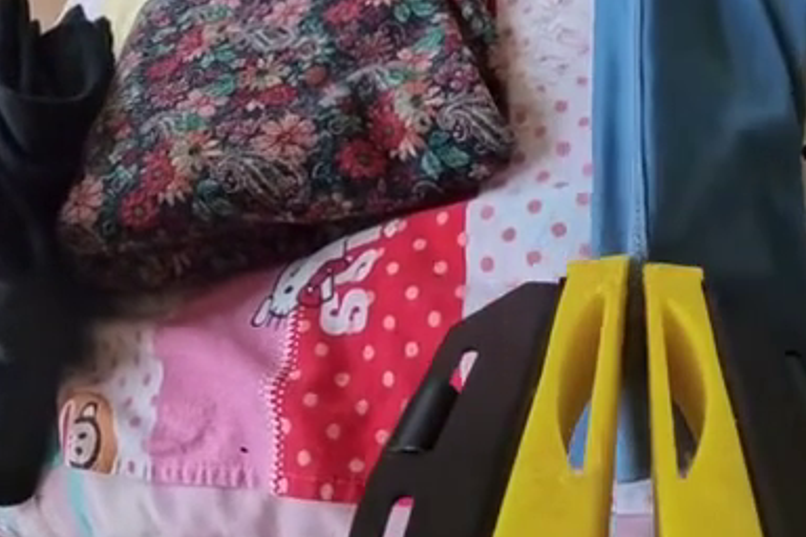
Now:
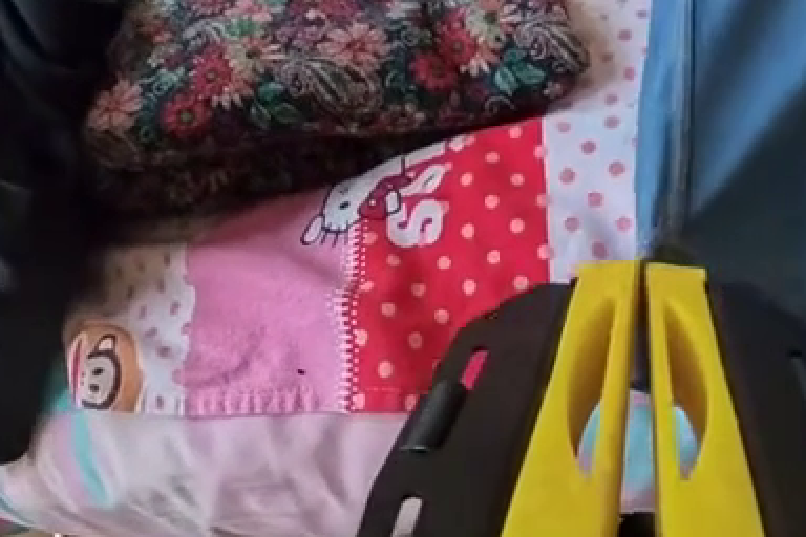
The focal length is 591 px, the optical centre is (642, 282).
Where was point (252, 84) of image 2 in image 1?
[191, 182]
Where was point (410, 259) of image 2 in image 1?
[338, 347]
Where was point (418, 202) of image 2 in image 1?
[348, 290]
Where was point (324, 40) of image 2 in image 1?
[257, 134]
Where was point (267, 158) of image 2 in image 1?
[222, 242]
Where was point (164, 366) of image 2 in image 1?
[135, 434]
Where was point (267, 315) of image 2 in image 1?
[218, 394]
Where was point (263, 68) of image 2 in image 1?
[201, 165]
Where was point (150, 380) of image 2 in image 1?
[123, 447]
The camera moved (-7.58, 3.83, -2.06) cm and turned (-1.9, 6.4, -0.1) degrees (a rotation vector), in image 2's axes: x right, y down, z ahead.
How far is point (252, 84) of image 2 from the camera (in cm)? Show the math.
Same point in image 1: (191, 182)
Lens distortion: too large to triangulate
Depth by eye: about 26.2 cm
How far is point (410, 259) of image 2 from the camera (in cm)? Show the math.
Same point in image 1: (338, 347)
Lens distortion: too large to triangulate
Depth by eye: about 30.1 cm
